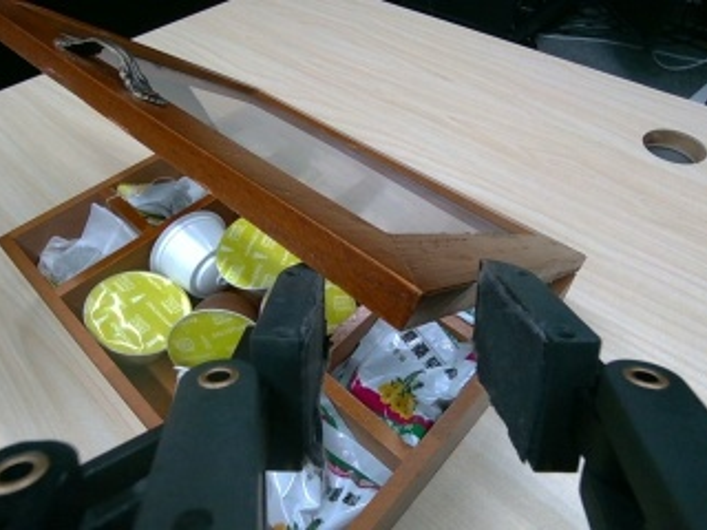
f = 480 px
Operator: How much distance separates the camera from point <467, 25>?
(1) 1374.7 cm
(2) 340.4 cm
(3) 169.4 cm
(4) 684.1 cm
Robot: 3
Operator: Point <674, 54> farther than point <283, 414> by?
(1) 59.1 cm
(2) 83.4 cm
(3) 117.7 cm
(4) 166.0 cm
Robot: 4
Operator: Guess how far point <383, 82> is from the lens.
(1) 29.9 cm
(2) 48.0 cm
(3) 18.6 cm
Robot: 2
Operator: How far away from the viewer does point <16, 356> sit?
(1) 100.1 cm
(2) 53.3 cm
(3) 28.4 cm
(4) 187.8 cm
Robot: 3
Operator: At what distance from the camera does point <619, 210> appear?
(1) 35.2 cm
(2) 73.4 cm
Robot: 1
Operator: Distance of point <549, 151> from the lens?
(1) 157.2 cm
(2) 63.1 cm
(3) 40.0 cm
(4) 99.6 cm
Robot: 3
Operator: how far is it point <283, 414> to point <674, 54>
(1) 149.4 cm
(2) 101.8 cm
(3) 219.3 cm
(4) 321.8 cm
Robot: 3
